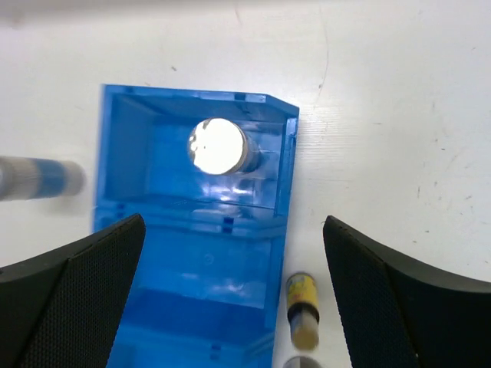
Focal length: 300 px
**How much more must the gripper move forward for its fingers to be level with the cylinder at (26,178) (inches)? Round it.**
7 inches

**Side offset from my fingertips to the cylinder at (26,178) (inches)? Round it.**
Left: 11 inches

